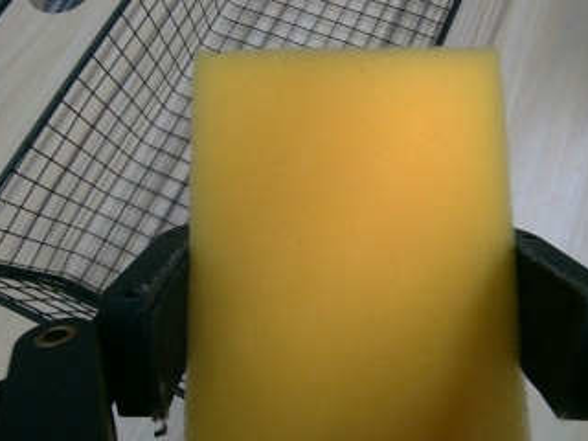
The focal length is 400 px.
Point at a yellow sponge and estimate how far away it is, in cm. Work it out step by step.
Location: (353, 324)
Edge pixels: (192, 245), (511, 245)
Size in the image = 511 - 192 = 319 px
Physical size ~ 6.7 cm
Distance = focal length * physical size / size in the image = 400 * 6.7 / 319 = 8.4 cm
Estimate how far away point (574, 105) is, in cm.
25.5
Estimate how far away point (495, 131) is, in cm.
8.5
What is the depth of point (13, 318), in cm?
22.9
